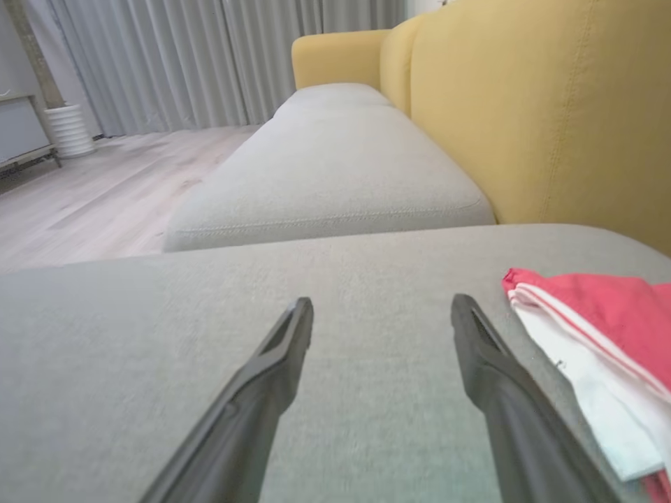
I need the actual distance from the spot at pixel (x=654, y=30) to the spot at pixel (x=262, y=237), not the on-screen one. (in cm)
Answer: Approx. 55.9 centimetres.
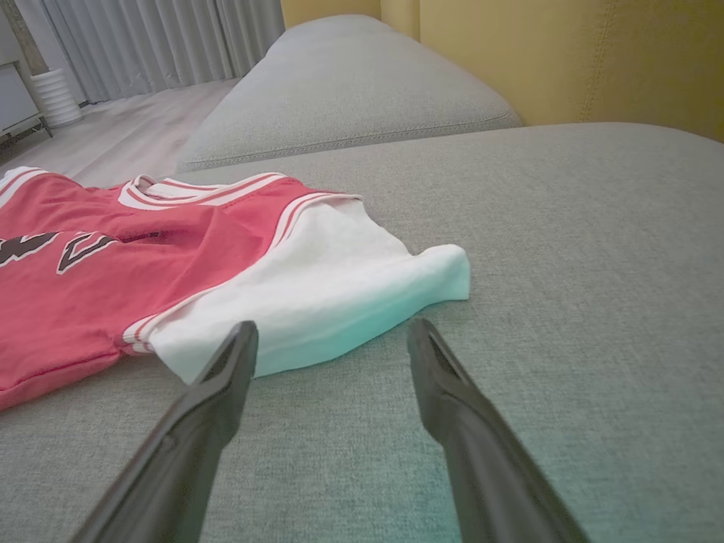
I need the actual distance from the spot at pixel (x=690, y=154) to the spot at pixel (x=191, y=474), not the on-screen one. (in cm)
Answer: Approx. 40.5 centimetres.
